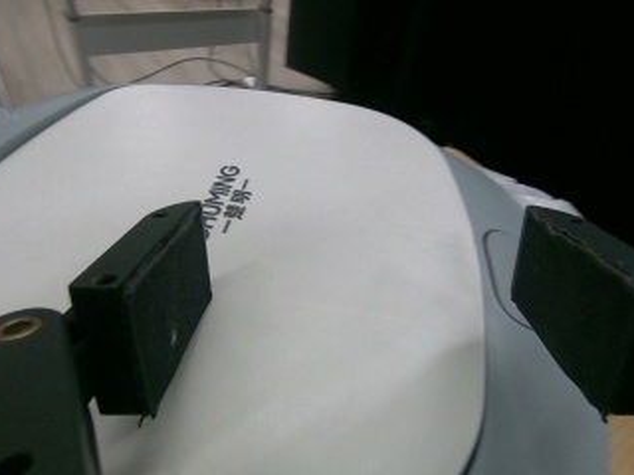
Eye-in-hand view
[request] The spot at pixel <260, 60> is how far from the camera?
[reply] around 1956 mm
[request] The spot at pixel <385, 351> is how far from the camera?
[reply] around 106 mm
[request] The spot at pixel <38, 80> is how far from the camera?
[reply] around 1905 mm
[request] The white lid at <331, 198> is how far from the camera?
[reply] around 139 mm
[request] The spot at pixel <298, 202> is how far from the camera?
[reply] around 135 mm
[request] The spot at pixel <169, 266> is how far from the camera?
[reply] around 81 mm
